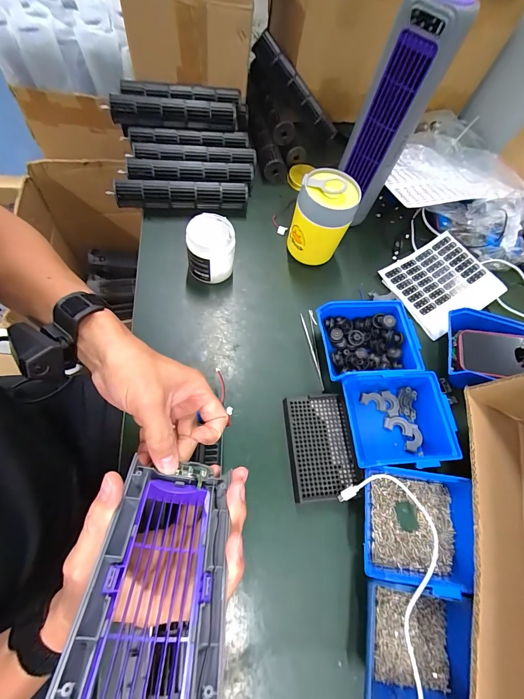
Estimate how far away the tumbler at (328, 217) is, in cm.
52.8
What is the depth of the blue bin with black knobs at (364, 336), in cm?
47.2
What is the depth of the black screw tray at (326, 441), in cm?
42.1
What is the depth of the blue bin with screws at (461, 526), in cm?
36.7
